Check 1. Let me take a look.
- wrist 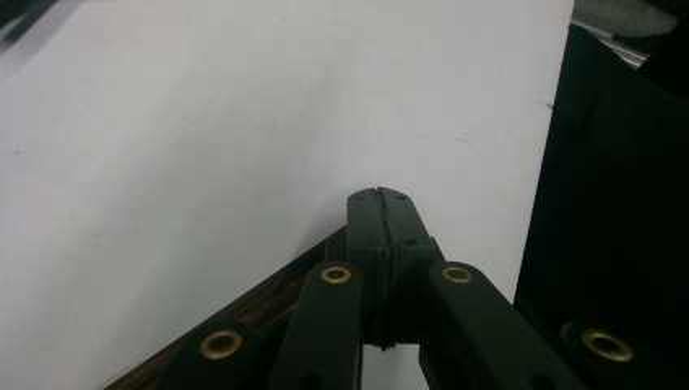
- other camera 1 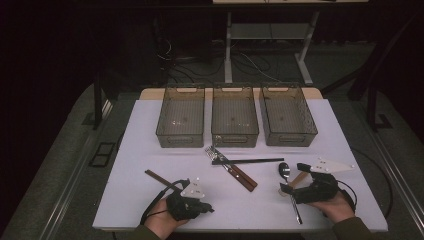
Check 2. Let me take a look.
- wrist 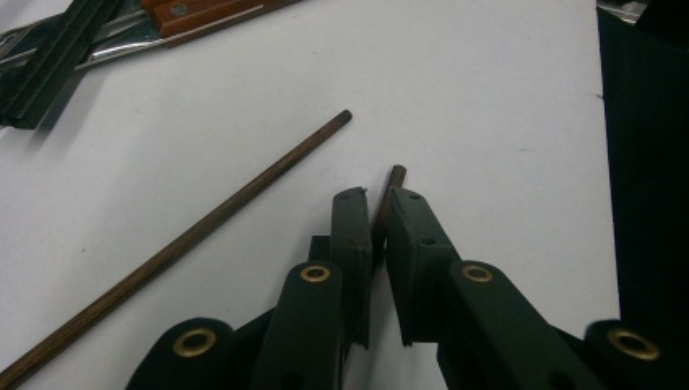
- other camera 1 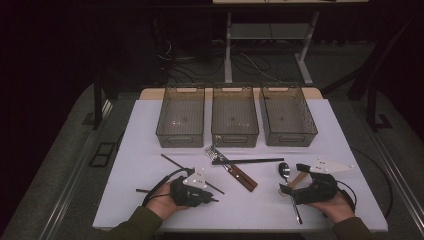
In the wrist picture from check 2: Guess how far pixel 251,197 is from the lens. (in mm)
~118 mm
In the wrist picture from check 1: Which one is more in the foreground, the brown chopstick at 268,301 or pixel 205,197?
the brown chopstick at 268,301
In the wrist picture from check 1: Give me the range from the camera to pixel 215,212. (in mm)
~117 mm
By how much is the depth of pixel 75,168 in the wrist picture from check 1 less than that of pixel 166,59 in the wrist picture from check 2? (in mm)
22 mm
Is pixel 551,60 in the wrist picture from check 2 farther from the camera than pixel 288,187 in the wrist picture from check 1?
yes
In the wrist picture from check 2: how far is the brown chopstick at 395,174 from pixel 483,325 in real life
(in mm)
~75 mm
